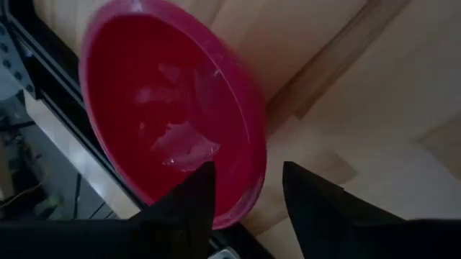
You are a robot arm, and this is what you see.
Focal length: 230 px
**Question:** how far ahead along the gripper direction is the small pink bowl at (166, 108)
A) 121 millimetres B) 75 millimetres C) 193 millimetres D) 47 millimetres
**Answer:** D) 47 millimetres

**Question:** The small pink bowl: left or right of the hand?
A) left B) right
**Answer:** A) left

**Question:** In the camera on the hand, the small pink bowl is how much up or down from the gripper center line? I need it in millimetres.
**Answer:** 19 millimetres up.

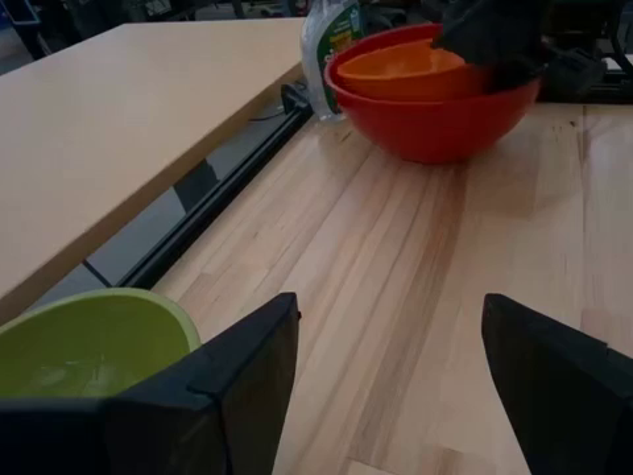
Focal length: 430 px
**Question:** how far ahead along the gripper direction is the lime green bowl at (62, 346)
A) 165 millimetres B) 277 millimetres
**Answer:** A) 165 millimetres

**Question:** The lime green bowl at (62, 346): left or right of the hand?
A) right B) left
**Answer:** B) left

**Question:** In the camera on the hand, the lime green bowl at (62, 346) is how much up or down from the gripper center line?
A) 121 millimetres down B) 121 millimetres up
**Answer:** A) 121 millimetres down

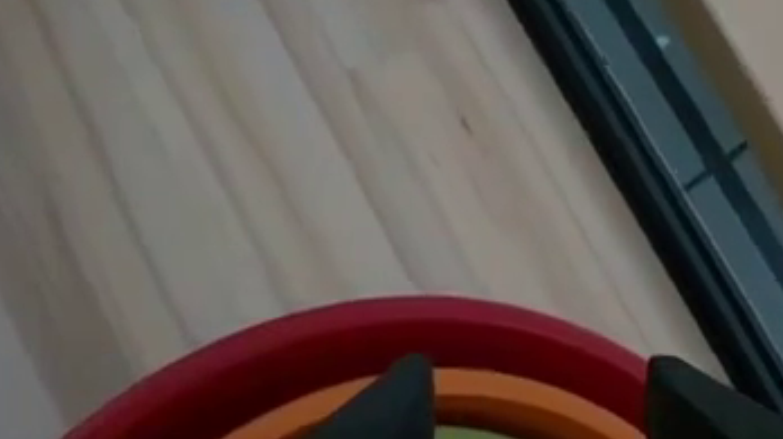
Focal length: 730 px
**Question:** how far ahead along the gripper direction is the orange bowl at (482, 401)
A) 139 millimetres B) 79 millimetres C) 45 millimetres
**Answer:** B) 79 millimetres

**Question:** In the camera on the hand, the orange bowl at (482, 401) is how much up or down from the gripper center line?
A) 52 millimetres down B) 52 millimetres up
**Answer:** A) 52 millimetres down

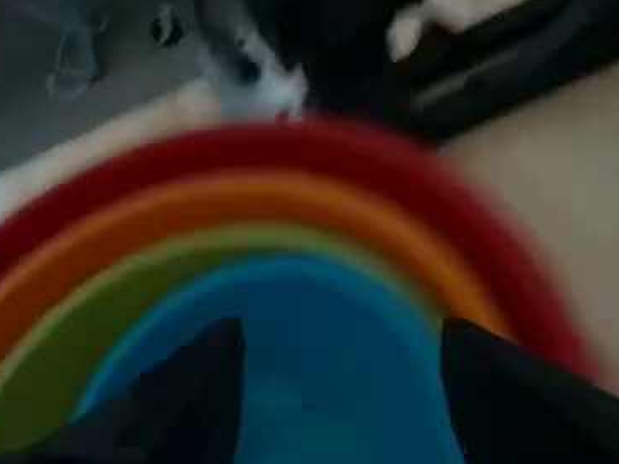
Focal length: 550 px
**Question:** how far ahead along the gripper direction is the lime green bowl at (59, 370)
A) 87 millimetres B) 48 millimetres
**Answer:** A) 87 millimetres

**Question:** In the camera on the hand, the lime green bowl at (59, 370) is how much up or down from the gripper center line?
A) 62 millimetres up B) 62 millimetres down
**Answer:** B) 62 millimetres down

